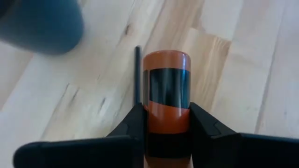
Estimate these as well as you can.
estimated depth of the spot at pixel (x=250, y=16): 0.16 metres
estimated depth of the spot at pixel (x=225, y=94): 0.14 metres
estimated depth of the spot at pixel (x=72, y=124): 0.13 metres
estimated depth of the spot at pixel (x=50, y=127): 0.13 metres
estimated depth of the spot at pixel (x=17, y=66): 0.14 metres
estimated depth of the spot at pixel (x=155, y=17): 0.15 metres
